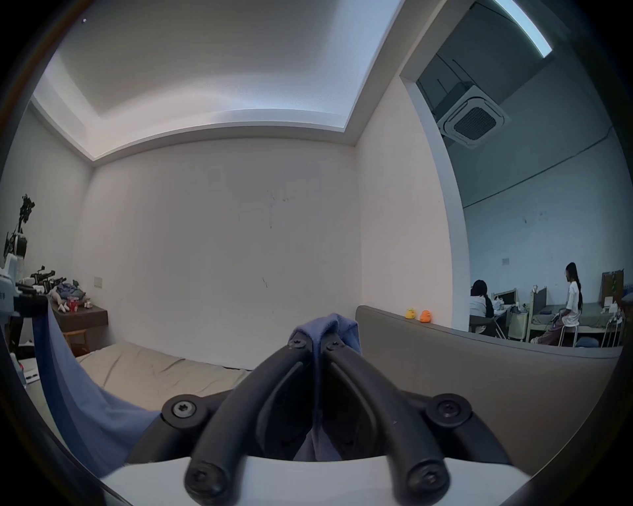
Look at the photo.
<question>Where along the depth axis is the point at 412,217, counting from the camera?
a) 38.7 centimetres
b) 77.2 centimetres</question>
<answer>b</answer>
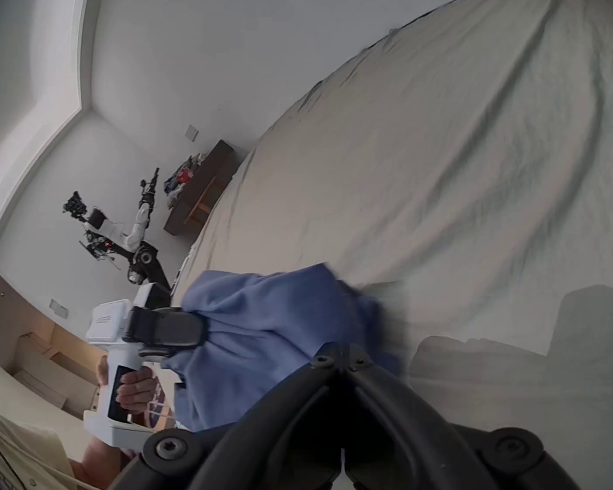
<question>Where along the depth axis is the point at 184,118, counting from the camera?
a) 87.9 centimetres
b) 45.4 centimetres
c) 170.2 centimetres</question>
<answer>c</answer>
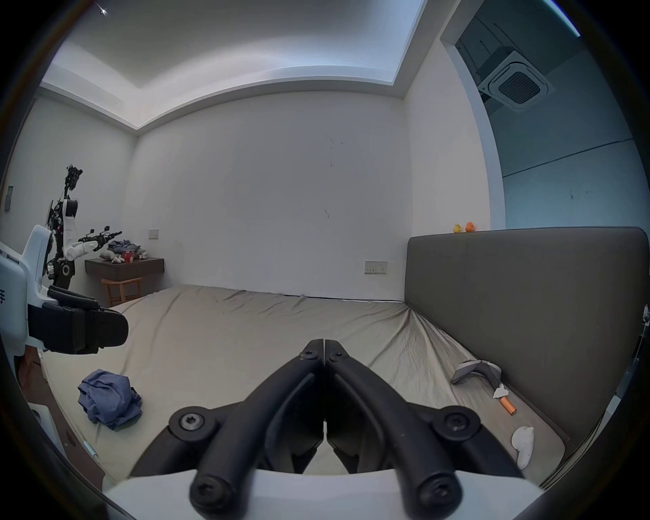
<question>Where along the depth axis is the point at 216,264, counting from the camera?
a) 148.9 centimetres
b) 98.9 centimetres
c) 43.6 centimetres
d) 65.6 centimetres</question>
<answer>a</answer>
